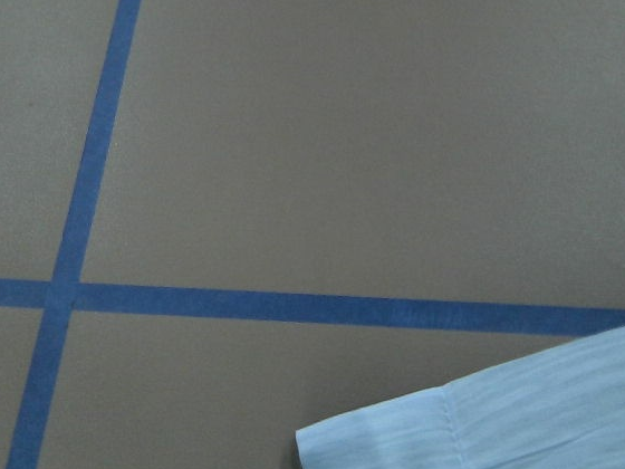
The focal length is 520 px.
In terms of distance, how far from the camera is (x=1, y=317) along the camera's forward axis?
17.9 cm

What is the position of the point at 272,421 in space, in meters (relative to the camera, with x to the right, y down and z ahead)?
(-0.013, 0.059, 0.166)

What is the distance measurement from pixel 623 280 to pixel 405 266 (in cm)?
7.4

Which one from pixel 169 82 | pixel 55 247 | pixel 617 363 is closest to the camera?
pixel 617 363

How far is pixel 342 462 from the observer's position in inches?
6.23

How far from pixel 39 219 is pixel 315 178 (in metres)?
0.105

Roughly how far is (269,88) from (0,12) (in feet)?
0.430

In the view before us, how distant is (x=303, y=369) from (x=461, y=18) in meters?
0.160

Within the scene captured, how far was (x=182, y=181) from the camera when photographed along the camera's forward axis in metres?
0.197

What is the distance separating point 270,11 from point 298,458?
0.179 metres

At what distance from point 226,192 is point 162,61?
6.9 cm

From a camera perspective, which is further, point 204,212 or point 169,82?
point 169,82

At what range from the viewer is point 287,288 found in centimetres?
18.1

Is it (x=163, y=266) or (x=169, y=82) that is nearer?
(x=163, y=266)

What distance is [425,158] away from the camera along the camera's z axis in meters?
0.198

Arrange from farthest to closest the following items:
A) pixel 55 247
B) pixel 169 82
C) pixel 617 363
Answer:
pixel 169 82
pixel 55 247
pixel 617 363

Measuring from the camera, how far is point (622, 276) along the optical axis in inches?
7.10

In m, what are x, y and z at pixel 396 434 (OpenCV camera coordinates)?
(0.026, 0.061, 0.160)

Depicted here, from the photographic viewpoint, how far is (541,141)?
200mm

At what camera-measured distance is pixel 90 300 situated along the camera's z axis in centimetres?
18.1

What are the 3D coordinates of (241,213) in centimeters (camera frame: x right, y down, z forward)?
(-2.6, -0.8, 19.1)

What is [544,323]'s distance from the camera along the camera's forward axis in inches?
6.90
